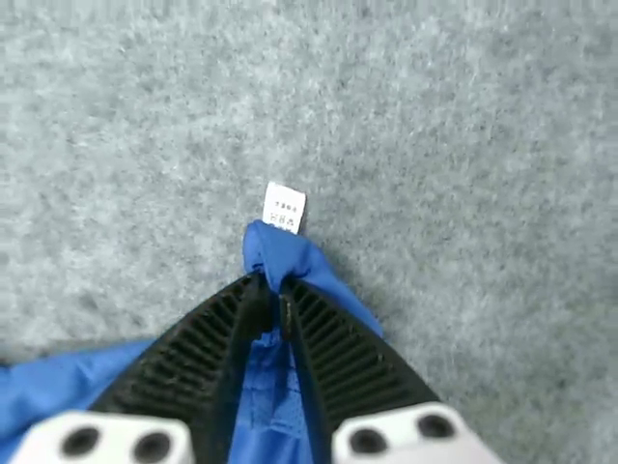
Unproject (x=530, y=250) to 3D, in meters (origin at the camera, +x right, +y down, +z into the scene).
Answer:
(0.073, 0.008, 0.142)

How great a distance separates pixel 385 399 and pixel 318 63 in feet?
0.311

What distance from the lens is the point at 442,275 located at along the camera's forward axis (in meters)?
0.143

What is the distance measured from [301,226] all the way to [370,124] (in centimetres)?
3.8

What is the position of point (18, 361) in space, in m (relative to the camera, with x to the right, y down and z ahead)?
(-0.098, 0.047, 0.151)

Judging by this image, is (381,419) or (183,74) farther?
(183,74)

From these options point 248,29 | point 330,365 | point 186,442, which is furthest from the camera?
point 248,29

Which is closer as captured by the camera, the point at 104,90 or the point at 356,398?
the point at 356,398

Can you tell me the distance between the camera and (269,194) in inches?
5.42

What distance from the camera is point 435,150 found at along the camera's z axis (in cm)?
13.7

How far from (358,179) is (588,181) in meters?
0.073

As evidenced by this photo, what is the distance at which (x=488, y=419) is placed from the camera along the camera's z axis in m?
0.151

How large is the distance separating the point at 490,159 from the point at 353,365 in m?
0.082

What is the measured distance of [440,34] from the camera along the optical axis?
132 mm

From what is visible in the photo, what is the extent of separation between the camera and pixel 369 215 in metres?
0.139

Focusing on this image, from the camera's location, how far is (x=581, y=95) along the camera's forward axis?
5.34 inches

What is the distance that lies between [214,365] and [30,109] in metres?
0.102

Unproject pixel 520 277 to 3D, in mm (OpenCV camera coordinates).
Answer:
(71, 17, 144)

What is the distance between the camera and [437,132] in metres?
0.136

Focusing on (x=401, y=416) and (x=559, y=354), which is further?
(x=559, y=354)

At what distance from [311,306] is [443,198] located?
57 millimetres

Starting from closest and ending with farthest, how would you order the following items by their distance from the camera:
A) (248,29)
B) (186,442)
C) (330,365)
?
(186,442) < (330,365) < (248,29)

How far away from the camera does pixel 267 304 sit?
128 mm
